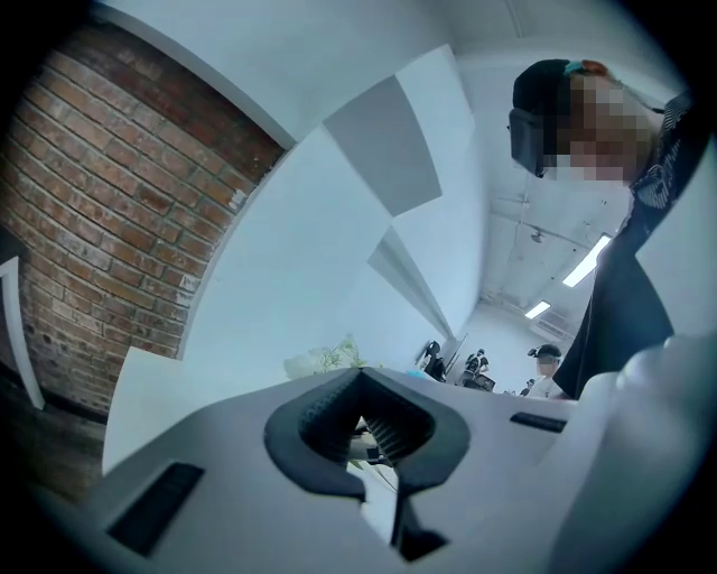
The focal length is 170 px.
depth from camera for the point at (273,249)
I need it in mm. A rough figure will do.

388 mm.

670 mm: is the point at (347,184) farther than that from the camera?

No.

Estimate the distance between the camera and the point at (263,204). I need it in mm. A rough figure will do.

333 mm.

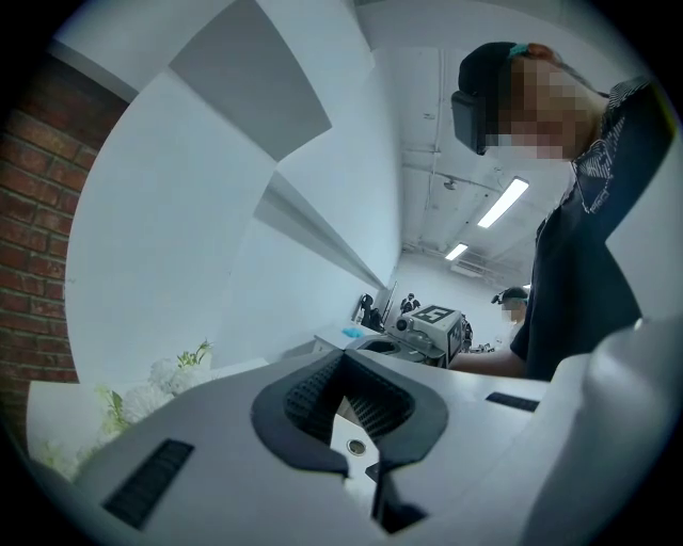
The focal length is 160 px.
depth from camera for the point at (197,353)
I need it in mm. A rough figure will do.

303 mm.

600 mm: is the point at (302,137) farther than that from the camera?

No.

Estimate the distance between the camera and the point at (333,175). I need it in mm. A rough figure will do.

644 mm.

